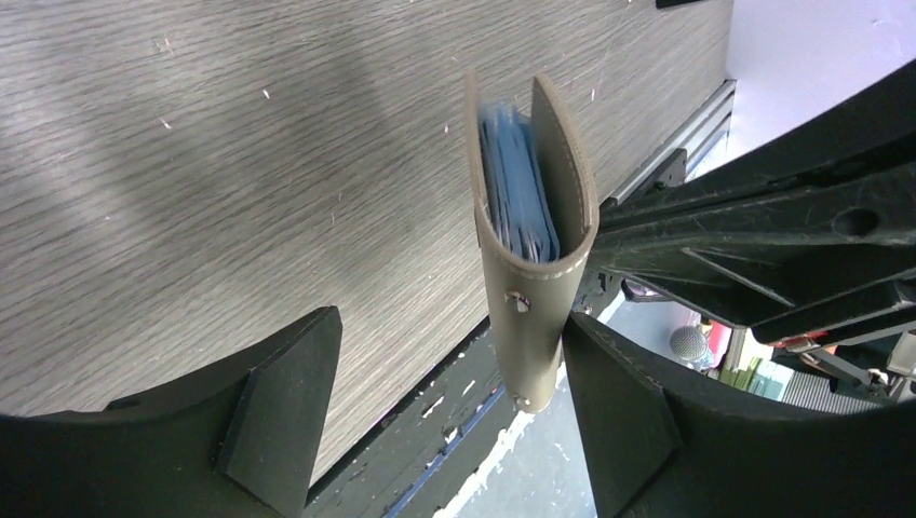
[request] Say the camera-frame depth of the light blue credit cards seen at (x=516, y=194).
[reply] Approx. 11.9 cm.
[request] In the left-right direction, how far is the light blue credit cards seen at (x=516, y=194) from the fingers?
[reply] 1.8 cm right.
